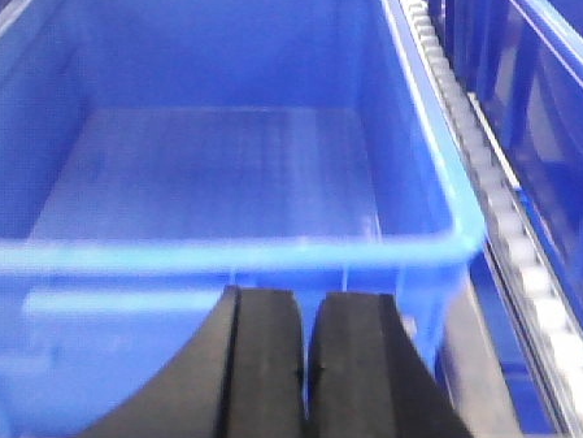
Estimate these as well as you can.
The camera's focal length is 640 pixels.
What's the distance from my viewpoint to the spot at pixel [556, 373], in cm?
45.0cm
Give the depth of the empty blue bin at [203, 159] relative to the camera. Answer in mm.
617mm
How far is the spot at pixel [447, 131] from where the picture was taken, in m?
0.363m
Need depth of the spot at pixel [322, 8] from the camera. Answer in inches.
24.3in
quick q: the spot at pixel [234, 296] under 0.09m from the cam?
nope
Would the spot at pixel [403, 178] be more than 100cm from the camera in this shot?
nope
